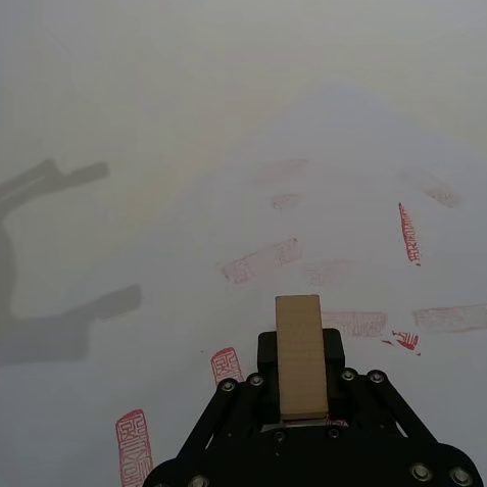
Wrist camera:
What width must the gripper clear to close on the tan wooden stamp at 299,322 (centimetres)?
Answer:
Approx. 2cm
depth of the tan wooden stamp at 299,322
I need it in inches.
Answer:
Approx. 6in
